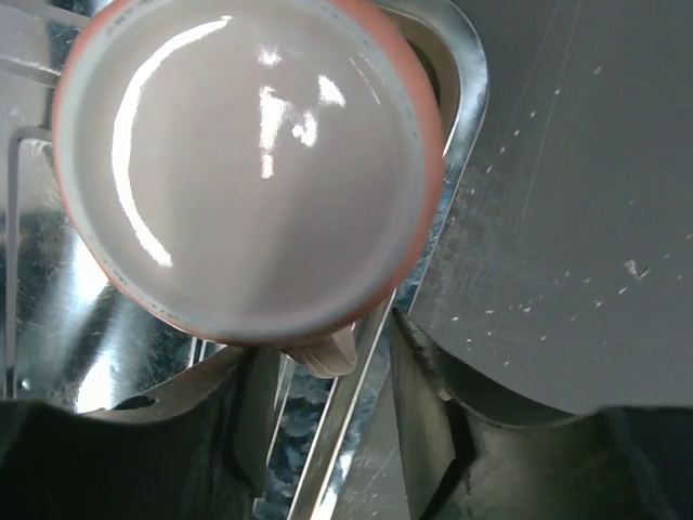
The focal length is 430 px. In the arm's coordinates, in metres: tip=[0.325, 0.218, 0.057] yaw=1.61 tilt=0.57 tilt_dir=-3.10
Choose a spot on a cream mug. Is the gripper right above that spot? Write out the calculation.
Cream mug: pixel (249, 146)
Where the gripper would land: (335, 321)
Offset right in the image ≈ -0.016 m
Offset up in the image ≈ 0.060 m
Image right, in the arm's axes = (cos(yaw), sin(yaw)) = (cos(1.61), sin(1.61)) = (-0.039, 0.999)
Image up, in the arm's axes = (-sin(yaw), cos(yaw)) = (-0.999, -0.039)
Move = offset right × image right + offset up × image up = -0.016 × (-0.039, 0.999) + 0.060 × (-0.999, -0.039) = (-0.059, -0.018) m
Target = tip + move = (0.325, 0.218) + (-0.059, -0.018) = (0.266, 0.200) m
Distance to move = √((-0.059)² + (-0.018)²) = 0.062 m
Lined up (within 0.02 m)? 0.062 ≥ 0.02, so no
